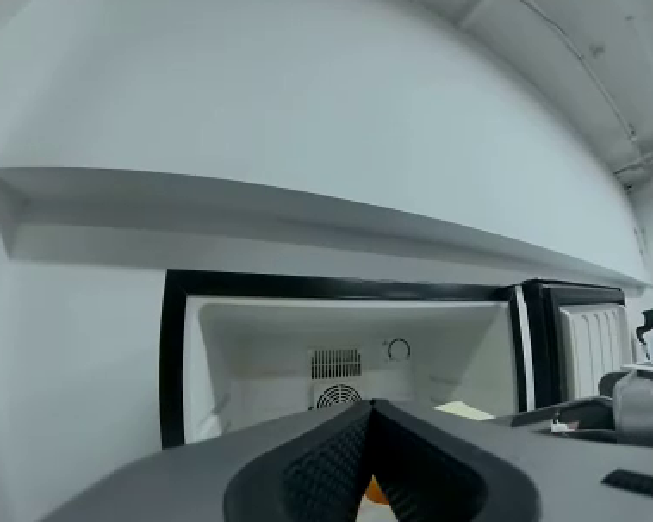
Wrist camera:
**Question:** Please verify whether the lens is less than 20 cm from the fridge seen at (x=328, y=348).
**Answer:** nope

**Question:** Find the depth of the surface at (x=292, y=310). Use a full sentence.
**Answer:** From the lens, the surface at (x=292, y=310) is about 24.4 cm away.

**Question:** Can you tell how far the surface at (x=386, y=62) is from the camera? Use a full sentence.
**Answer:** The surface at (x=386, y=62) appears at a camera distance of 76.4 cm.

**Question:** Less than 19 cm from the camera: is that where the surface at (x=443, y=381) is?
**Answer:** nope

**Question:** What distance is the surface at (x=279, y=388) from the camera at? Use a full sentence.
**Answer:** Looking through the camera, the surface at (x=279, y=388) is about 38.6 cm away.

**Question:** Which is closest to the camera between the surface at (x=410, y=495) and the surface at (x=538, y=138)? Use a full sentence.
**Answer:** Between the surface at (x=538, y=138) and the surface at (x=410, y=495), the nearer to the camera turns out to be the surface at (x=410, y=495).

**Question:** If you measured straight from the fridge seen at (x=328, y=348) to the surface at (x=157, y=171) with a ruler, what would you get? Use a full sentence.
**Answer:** The segment joining the fridge seen at (x=328, y=348) and the surface at (x=157, y=171) has a length of 44.3 cm.

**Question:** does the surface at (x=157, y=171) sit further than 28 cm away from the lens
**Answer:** yep

